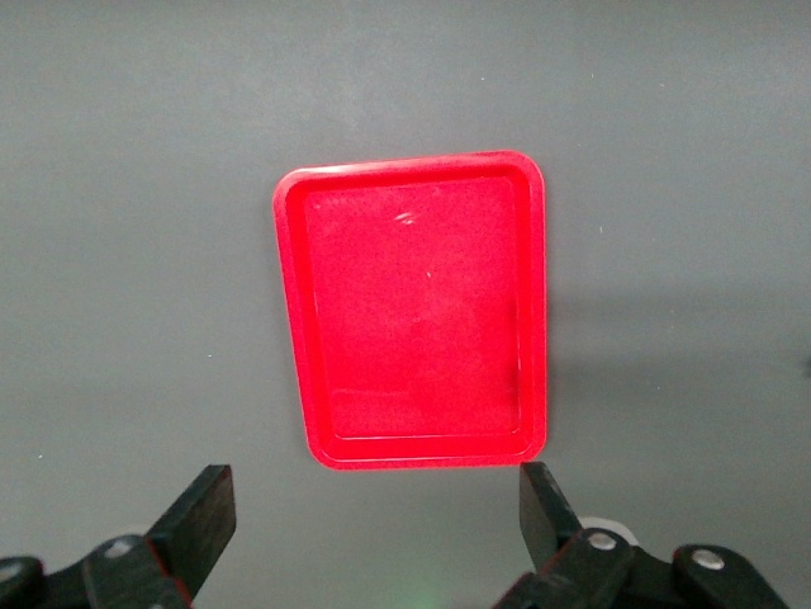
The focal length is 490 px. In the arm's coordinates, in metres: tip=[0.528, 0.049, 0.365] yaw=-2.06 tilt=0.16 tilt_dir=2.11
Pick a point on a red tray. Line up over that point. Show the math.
Red tray: at (416, 310)
Spot straight below the gripper: (429, 290)
Gap right in the picture ≈ -0.014 m
Gap up in the picture ≈ -0.022 m
Picture right, in the arm's axes = (cos(yaw), sin(yaw)) = (cos(-2.06), sin(-2.06)) = (-0.470, -0.883)
Picture up, in the arm's axes = (-sin(yaw), cos(yaw)) = (0.883, -0.470)
Move = gap right · picture right + gap up · picture up = -0.014 · (-0.470, -0.883) + (-0.022) · (0.883, -0.470) = (-0.013, 0.023) m
New position = tip + move = (0.528, 0.049) + (-0.013, 0.023) = (0.515, 0.072) m
Distance to move = √((-0.013)² + 0.023²) = 0.026 m
Already lined up (within 0.02 m)? 0.026 ≥ 0.02, so no
